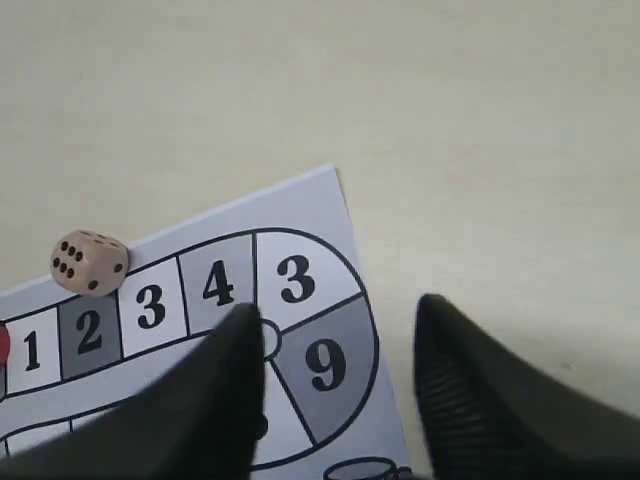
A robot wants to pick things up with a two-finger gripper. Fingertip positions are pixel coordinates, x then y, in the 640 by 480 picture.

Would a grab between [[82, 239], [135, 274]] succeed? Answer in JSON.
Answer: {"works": true}

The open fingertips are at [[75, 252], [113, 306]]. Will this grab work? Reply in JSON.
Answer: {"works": true}

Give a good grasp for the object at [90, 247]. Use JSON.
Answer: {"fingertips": [[92, 315], [114, 216]]}

